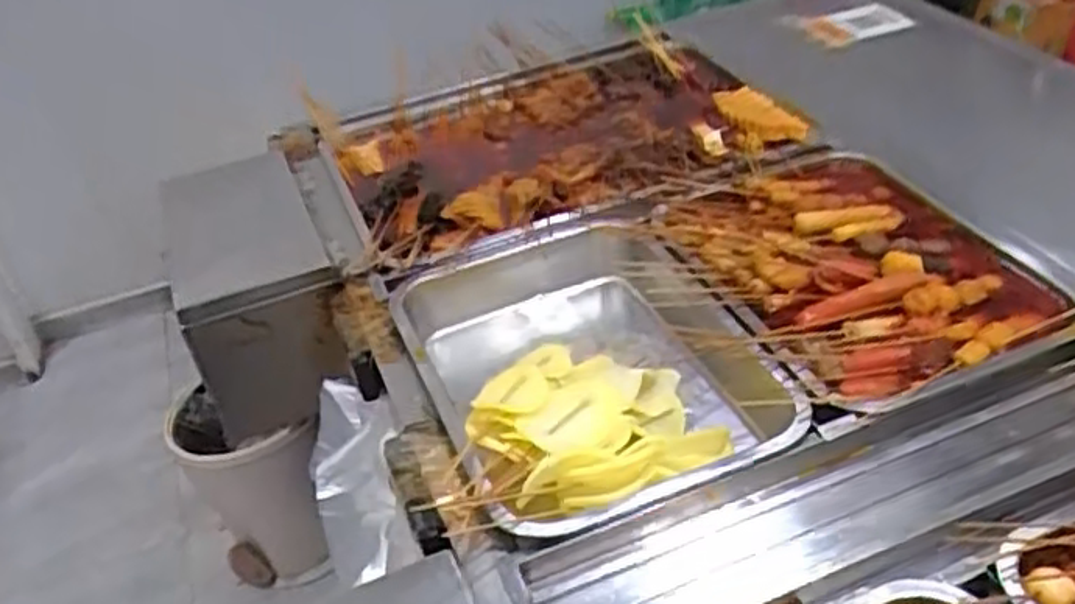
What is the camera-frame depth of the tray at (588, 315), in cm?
92.4
